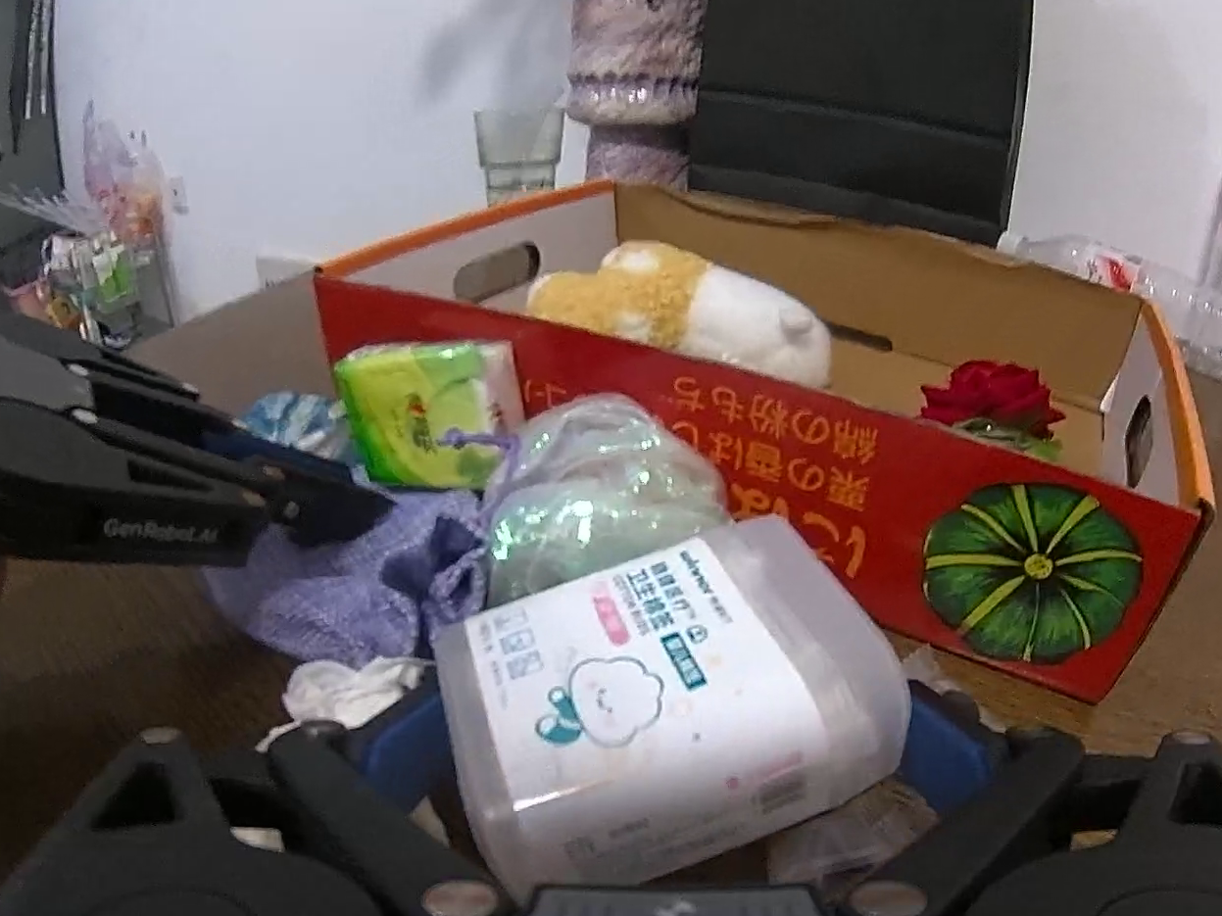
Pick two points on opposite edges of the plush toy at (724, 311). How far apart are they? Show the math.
Real size ~ 12.0 cm
Edge pixels: (567, 272), (829, 338)
Size in pixels = sqrt((829 - 567)**2 + (338 - 272)**2) = 270 px
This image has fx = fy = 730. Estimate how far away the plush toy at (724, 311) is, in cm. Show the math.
Depth = focal length * real size / size in pixels = 730 * 12.0 / 270 = 32.4 cm
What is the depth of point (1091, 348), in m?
0.336
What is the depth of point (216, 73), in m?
0.989
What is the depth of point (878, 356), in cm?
39.0
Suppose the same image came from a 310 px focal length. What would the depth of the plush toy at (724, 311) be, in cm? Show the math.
Depth = focal length * real size / size in pixels = 310 * 12.0 / 270 = 13.8 cm
